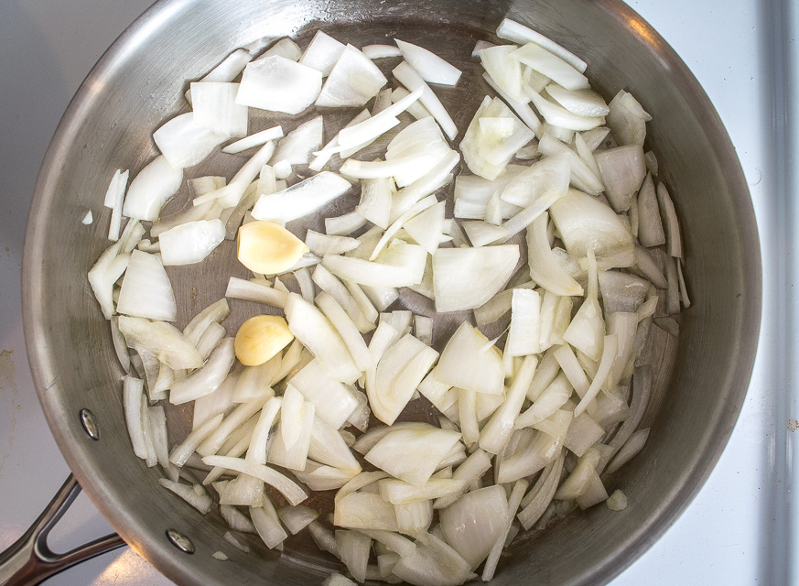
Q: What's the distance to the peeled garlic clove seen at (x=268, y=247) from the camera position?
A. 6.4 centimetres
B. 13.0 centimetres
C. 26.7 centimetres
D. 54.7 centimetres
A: C
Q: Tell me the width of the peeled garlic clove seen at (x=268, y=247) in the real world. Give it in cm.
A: 2.1 centimetres
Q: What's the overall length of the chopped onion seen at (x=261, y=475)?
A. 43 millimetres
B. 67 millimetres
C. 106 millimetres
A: A
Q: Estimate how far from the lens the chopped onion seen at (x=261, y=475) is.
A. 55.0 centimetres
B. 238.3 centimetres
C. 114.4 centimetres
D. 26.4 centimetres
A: D
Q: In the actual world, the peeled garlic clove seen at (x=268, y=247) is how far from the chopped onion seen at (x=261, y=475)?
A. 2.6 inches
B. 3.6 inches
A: B
